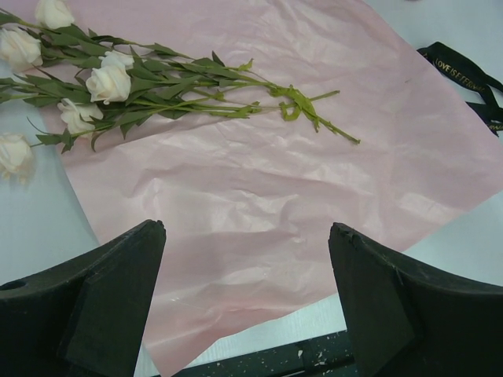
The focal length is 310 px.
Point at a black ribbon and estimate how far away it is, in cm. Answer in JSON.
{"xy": [449, 62], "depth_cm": 54.7}
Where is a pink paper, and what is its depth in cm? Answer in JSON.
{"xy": [248, 194], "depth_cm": 36.9}
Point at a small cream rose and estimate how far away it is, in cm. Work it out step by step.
Pixel: (20, 49)
Edge pixels: (17, 28), (22, 70)
Size in the image = √((22 − 17)² + (70 − 28)²) = 42 px
Physical size ≈ 4.2 cm
Depth = focal length × physical size ÷ size in the image = 310 × 4.2 ÷ 42 = 31.0 cm
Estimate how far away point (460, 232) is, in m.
0.451
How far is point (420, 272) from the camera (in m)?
0.083
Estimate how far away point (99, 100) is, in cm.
30.5
